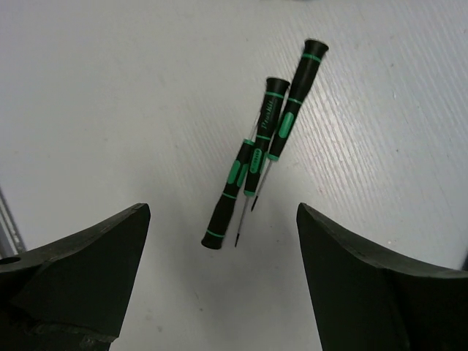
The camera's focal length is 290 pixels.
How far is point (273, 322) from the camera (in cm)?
25.6
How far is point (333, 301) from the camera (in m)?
0.099
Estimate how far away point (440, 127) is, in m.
0.222
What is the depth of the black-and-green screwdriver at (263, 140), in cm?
24.6
